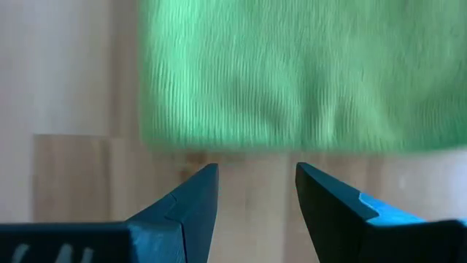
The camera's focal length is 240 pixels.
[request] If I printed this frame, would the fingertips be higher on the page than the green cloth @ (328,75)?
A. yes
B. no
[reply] B. no
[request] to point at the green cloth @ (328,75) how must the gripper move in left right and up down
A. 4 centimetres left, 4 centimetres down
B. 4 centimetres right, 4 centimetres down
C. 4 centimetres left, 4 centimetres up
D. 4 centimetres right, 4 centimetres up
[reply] D. 4 centimetres right, 4 centimetres up
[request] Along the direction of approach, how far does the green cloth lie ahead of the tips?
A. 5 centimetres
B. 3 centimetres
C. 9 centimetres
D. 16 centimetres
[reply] B. 3 centimetres
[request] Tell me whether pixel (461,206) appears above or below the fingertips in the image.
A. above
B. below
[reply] B. below
